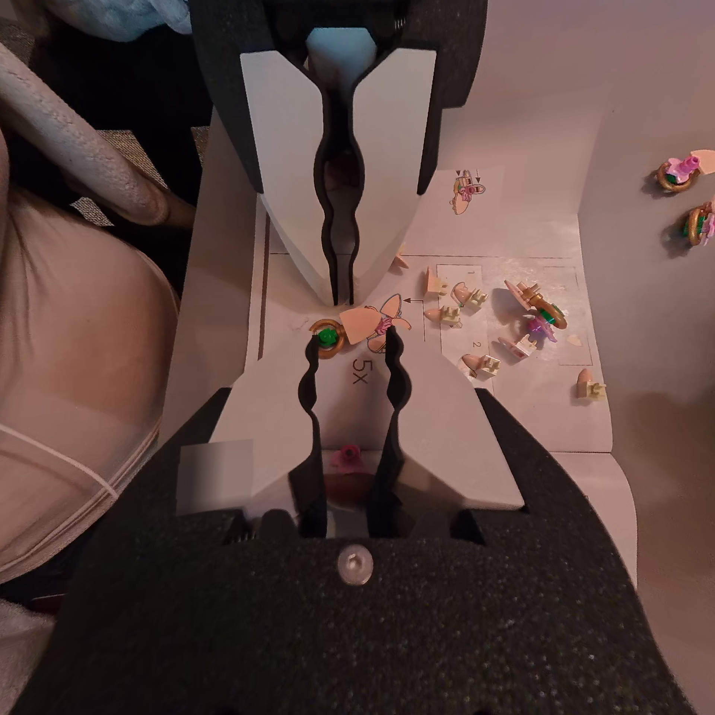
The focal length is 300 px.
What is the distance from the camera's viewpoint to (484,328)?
155mm

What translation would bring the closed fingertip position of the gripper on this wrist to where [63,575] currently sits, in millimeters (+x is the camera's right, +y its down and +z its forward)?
(-206, 164, 69)

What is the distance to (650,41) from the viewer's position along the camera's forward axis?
19.7 cm

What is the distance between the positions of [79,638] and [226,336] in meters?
0.121

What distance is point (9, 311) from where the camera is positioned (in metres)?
0.161

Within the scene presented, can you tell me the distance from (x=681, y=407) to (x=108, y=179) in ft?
1.208

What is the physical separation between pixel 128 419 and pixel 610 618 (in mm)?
242

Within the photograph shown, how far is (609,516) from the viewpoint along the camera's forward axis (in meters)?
0.135

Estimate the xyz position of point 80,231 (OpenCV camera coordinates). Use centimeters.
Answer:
(-19.4, -8.8, 21.0)

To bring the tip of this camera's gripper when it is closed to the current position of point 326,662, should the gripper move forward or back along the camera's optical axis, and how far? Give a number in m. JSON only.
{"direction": "back", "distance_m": 0.104}

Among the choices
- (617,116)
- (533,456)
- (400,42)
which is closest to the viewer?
(533,456)

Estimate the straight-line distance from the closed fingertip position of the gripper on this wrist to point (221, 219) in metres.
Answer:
0.099

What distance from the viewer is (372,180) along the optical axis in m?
0.114

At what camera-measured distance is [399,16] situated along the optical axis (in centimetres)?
9.7

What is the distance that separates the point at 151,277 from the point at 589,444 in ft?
1.006

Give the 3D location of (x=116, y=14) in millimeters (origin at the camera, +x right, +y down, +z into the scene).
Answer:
(-148, -211, 184)

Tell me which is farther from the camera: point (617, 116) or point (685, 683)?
point (617, 116)

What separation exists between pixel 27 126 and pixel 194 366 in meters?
0.167

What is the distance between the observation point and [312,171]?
0.369ft

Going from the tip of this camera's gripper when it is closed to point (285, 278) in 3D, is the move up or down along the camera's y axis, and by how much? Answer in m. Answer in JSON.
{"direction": "up", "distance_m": 0.031}

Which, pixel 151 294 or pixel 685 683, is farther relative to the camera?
pixel 151 294

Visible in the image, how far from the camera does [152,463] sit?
2.72 inches

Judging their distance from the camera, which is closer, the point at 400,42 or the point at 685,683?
the point at 400,42

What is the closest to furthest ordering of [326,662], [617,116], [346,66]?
[326,662]
[346,66]
[617,116]

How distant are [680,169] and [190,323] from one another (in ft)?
0.910

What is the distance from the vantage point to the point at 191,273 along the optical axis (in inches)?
6.17

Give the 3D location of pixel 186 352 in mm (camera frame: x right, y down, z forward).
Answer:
(-85, -2, 149)
